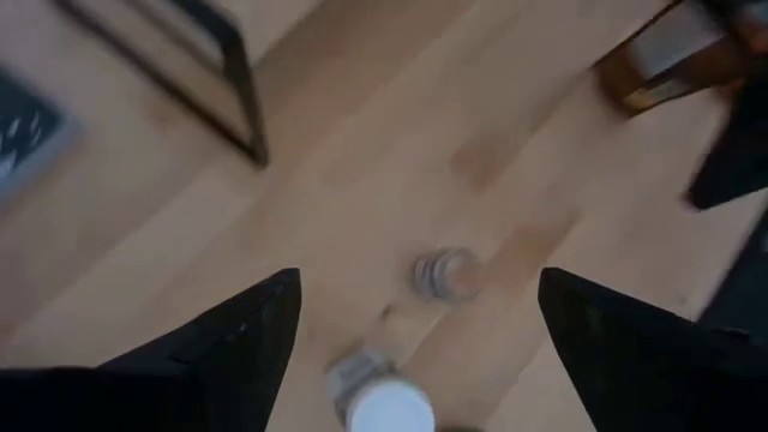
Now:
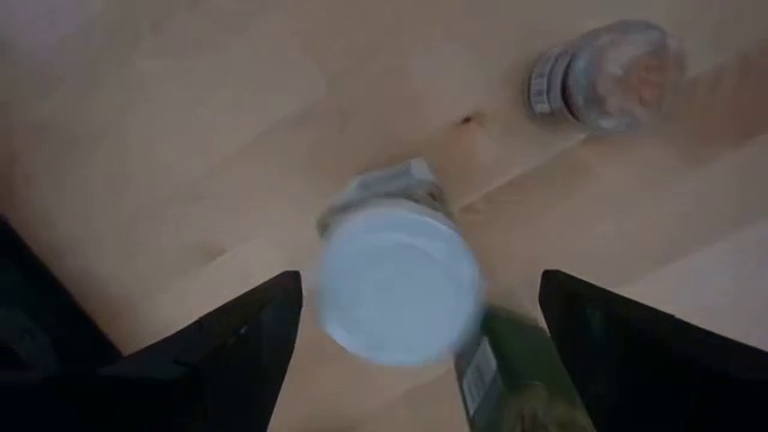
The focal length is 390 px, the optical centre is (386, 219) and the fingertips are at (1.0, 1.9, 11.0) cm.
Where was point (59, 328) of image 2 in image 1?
out of view
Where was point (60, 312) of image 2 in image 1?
out of view
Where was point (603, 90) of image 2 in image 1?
[450, 284]
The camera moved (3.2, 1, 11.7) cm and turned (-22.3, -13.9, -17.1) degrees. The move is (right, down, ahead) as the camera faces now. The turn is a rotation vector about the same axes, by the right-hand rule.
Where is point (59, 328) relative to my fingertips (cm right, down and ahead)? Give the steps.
Match in image 1: out of view, so can't triangulate
Depth: about 21.4 cm
Right of the camera: about -18.2 cm
Down from the camera: about 6.0 cm
From the fingertips = (right, down, depth) - fingertips = (-18.2, 6.0, 21.4) - (1.0, 1.9, 11.0) = (-19.2, 4.1, 10.4) cm
Would closing now pinch that exact spot? no
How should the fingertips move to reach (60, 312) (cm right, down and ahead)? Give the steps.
Match in image 1: out of view, so can't triangulate
Depth: about 21.7 cm
Right of the camera: about -18.4 cm
Down from the camera: about 5.2 cm
From the fingertips = (right, down, depth) - fingertips = (-18.4, 5.2, 21.7) - (1.0, 1.9, 11.0) = (-19.4, 3.3, 10.7) cm
Would closing now pinch that exact spot? no
